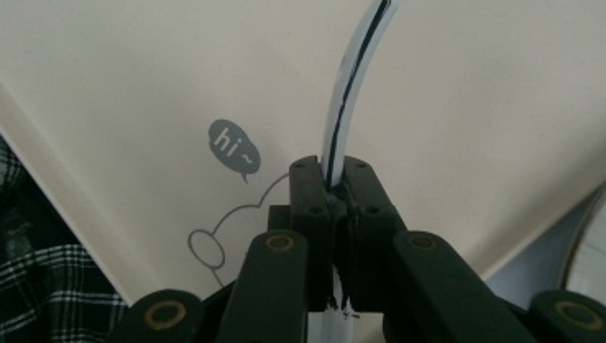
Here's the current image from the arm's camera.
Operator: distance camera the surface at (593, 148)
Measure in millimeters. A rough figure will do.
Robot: 146 millimetres
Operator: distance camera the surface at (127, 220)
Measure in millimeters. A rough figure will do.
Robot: 180 millimetres
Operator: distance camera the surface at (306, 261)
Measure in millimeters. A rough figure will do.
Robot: 68 millimetres
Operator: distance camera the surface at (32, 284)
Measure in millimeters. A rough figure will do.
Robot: 238 millimetres
